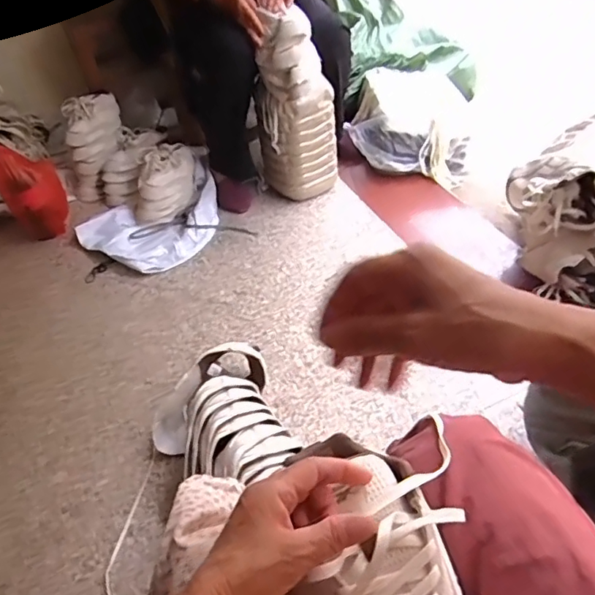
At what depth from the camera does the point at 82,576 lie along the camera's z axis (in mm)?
822

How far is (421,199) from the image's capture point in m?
1.551

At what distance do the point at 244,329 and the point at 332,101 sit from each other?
2.128ft

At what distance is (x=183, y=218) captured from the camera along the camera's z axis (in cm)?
146.1

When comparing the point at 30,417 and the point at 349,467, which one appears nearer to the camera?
the point at 349,467

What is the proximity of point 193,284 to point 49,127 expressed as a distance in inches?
43.35

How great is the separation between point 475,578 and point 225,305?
90.7 cm

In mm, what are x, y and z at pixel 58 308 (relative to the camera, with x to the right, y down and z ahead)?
(-587, 26, 1313)

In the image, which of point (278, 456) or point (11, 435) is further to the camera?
point (11, 435)

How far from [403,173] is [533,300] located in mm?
1320

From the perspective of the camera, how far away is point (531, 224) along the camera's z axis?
1102mm

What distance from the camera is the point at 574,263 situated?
3.376ft

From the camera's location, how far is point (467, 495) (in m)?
0.421

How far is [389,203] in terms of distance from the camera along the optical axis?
1642 millimetres

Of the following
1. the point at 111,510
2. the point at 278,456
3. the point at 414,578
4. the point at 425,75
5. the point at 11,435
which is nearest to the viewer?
the point at 414,578

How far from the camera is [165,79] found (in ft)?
6.081

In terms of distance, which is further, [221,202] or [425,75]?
[425,75]

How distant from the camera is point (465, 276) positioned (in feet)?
0.886

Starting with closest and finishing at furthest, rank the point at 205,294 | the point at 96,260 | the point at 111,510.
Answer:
1. the point at 111,510
2. the point at 205,294
3. the point at 96,260

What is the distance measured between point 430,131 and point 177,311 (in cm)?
84.6

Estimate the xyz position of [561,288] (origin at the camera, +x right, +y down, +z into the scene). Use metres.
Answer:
(0.540, -0.019, 1.090)

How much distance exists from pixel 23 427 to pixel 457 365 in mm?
1021

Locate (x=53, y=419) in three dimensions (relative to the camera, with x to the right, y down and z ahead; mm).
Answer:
(-487, 245, 1064)
